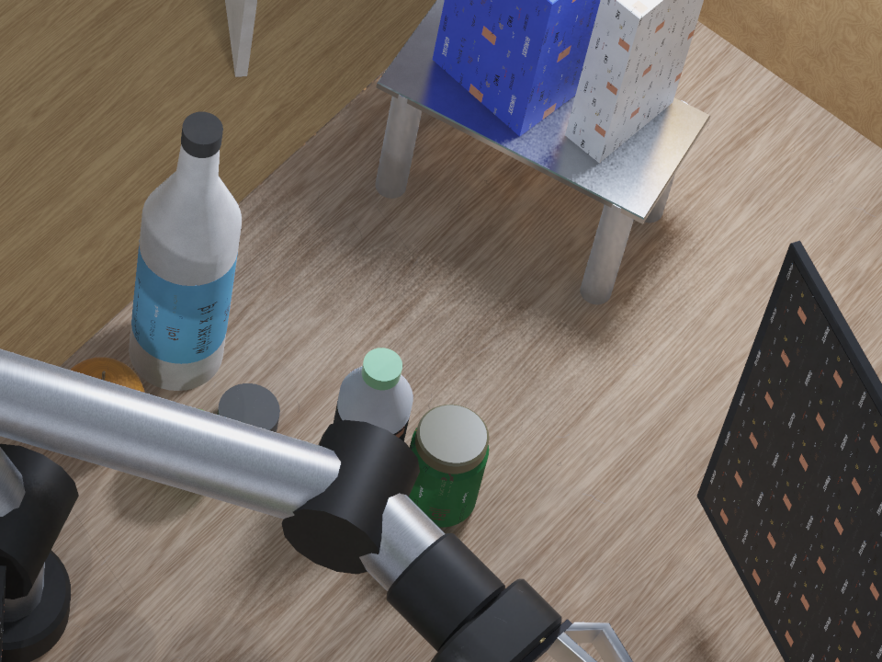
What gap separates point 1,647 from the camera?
2.575 m

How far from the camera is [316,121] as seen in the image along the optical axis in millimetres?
4037

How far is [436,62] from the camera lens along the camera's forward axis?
2836 mm

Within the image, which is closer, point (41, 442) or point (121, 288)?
point (41, 442)

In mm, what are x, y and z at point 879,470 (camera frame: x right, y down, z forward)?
(300, 95, 2392)

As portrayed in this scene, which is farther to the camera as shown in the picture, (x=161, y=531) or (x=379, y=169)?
(x=379, y=169)

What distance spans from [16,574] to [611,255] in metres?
0.592

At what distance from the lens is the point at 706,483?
2.685 meters

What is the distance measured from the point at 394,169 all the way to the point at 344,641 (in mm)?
425

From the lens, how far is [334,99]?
4.058 m

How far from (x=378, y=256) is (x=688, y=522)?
1.130ft

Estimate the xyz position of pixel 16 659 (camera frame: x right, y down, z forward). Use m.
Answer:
(-0.320, 0.247, 2.634)

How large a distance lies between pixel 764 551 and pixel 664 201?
421mm

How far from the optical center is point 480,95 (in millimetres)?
2815

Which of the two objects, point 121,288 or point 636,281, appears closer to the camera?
point 636,281

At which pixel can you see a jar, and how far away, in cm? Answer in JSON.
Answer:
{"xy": [449, 462], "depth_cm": 268.1}

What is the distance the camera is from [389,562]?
2548 millimetres

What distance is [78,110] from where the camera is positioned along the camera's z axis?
400.2 cm
